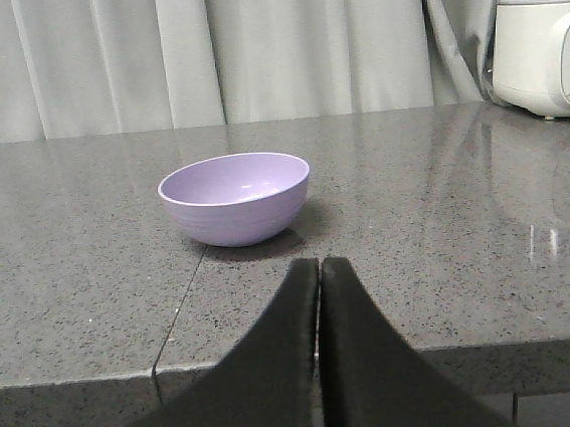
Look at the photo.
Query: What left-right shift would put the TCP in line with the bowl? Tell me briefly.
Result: The left/right gap between the gripper fingers and the bowl measures 5.5 centimeters left.
